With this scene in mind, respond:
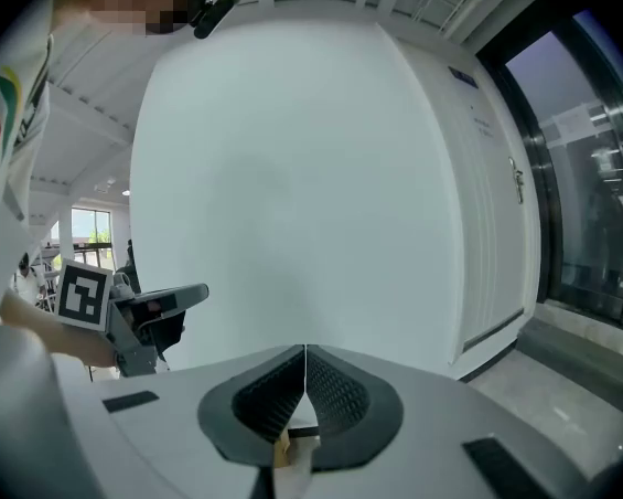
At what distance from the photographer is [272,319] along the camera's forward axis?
576 millimetres

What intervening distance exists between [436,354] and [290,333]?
733 millimetres

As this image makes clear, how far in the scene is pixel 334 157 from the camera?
0.552 meters

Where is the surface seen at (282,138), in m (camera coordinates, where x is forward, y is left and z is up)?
(0.539, 0.102, 0.402)

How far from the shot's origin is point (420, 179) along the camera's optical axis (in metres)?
0.571

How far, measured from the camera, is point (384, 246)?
1.895 ft

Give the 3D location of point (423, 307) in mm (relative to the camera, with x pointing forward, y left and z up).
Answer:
(600, -474, -239)

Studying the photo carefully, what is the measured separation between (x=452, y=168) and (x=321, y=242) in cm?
66.0

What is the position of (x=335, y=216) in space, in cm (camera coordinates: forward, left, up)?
(56.4, -8.3, 11.2)

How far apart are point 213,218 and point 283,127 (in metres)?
0.418

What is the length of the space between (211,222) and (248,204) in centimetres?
15.3

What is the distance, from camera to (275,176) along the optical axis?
545 mm

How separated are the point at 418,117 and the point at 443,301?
82.3 centimetres

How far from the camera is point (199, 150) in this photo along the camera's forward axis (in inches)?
20.49

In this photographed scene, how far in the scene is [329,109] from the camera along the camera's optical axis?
54.1 centimetres

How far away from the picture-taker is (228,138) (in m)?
0.527

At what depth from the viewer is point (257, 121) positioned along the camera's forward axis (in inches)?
20.84

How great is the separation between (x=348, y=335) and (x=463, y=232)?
0.651m
